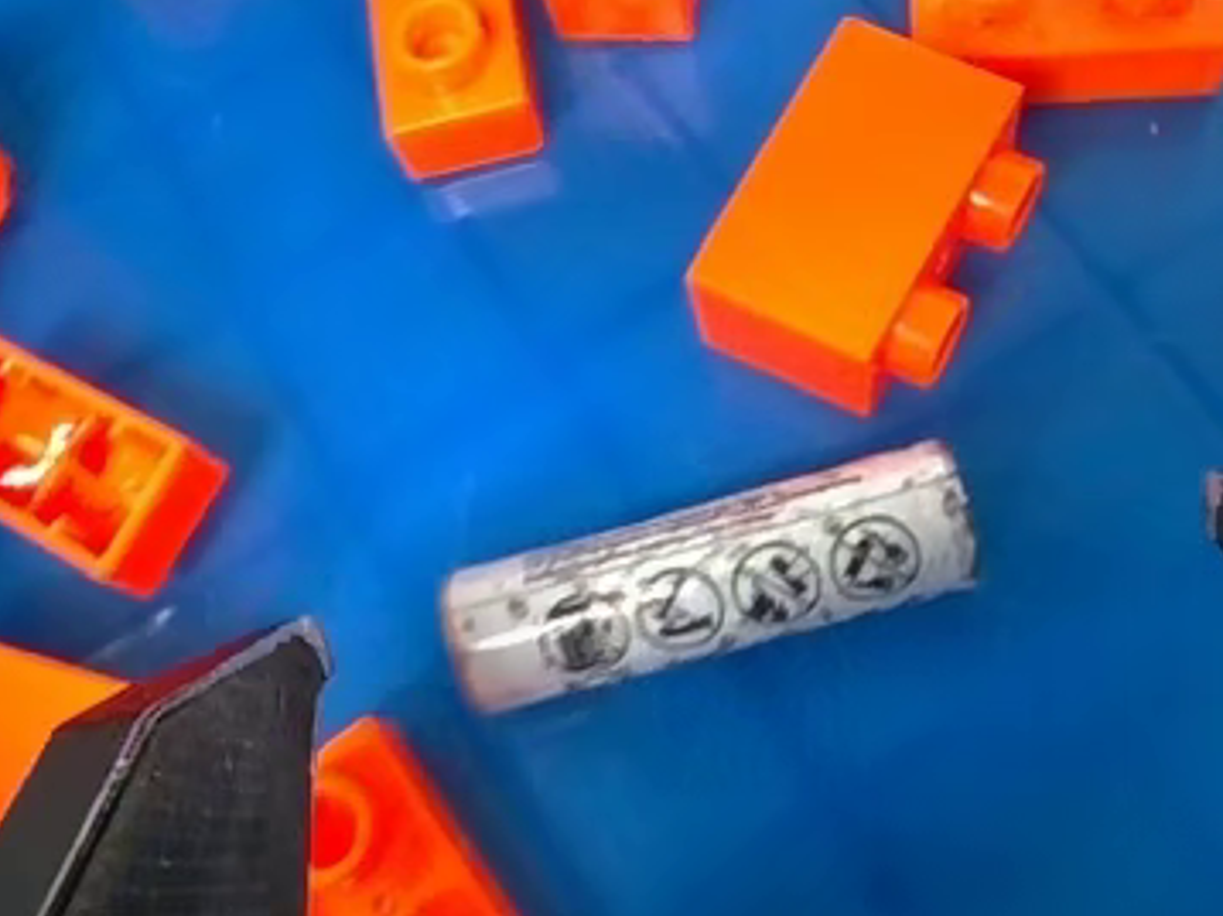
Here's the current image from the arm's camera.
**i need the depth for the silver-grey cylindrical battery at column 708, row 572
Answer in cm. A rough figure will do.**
Looks like 12 centimeters.

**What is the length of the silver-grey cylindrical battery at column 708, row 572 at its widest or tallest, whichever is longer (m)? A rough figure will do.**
It measures roughly 0.05 meters.

